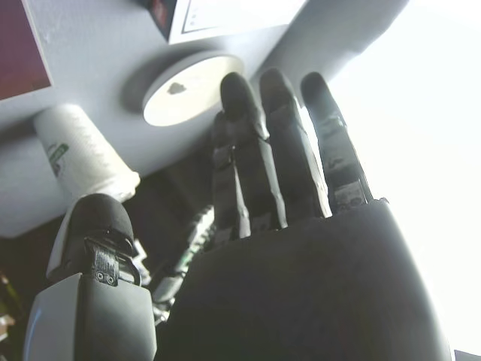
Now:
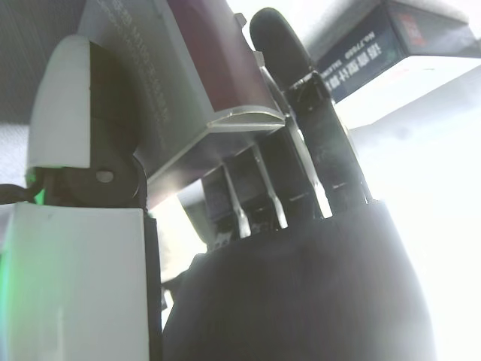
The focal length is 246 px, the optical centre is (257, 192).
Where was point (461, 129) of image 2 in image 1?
[391, 30]
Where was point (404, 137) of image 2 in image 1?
[340, 52]
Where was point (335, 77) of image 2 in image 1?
out of view
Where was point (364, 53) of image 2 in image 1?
out of view
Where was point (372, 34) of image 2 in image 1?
out of view
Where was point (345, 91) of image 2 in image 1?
out of view
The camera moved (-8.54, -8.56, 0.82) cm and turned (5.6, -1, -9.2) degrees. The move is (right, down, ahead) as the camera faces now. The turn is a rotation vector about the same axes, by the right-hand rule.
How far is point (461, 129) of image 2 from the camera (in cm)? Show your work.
Same point in image 1: (391, 30)
Lens distortion: small
With the camera's turn undone = (391, 30) rotated by (-5.6, 1, 9.2) degrees = (411, 83)
Shift in x = 411 - 461 = -50 px
Pixels from centre = 411 - 257 = 154 px
Depth = (focal length × move right - pixels from centre × move ahead) / shift = (246 × (-8.54) - 154 × 0.82) / (-50) = (-2100.84 - 126.28) / (-50) = -2227.12 / (-50) = 44.5 cm
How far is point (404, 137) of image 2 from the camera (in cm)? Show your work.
Same point in image 1: (340, 52)
Lens distortion: small
With the camera's turn undone = (340, 52) rotated by (-5.6, 1, 9.2) degrees = (360, 96)
Shift in x = 360 - 404 = -44 px
Pixels from centre = 360 - 257 = 103 px
Depth = (focal length × move right - pixels from centre × move ahead) / shift = (246 × (-8.54) - 103 × 0.82) / (-44) = (-2100.84 - 84.46) / (-44) = -2185.3 / (-44) = 49.7 cm
